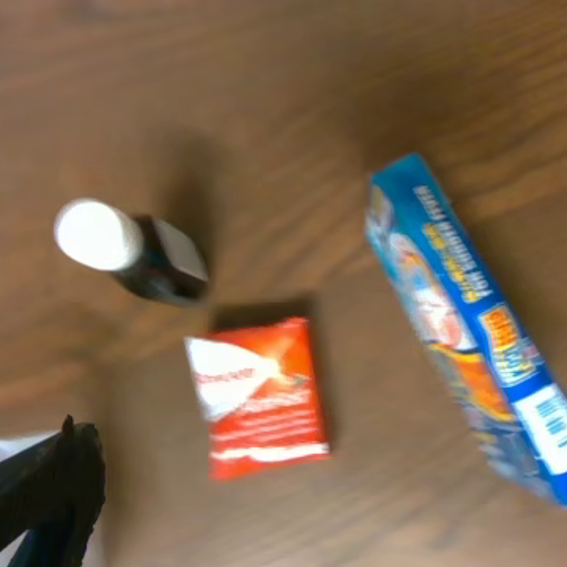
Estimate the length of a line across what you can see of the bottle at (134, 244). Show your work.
Physical size ≈ 4.0 cm
Edge pixels: (117, 280), (149, 216)
Size in the image = √((149 − 117)² + (280 − 216)²) = 72 px
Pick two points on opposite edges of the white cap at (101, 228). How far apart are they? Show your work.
Physical size ≈ 2.9 cm
Edge pixels: (84, 263), (112, 208)
Size in the image = √((112 − 84)² + (263 − 208)²) = 62 px
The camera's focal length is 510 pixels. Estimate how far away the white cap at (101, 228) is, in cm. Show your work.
Depth = focal length × physical size ÷ size in the image = 510 × 2.9 ÷ 62 = 23.9 cm
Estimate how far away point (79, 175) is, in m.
0.365
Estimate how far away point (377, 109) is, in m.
0.357
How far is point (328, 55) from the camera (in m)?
0.366
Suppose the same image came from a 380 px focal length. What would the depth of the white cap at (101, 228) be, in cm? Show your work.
Depth = focal length × physical size ÷ size in the image = 380 × 2.9 ÷ 62 = 17.8 cm
